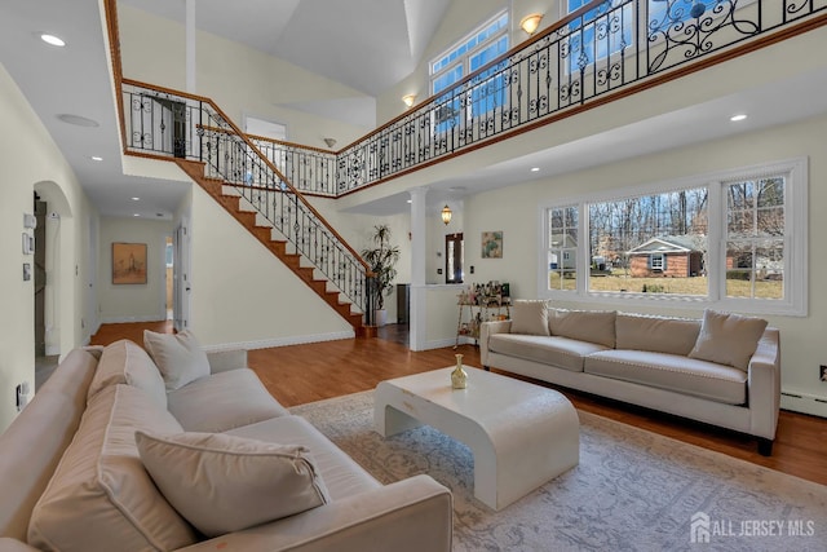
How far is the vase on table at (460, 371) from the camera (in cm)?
270.5
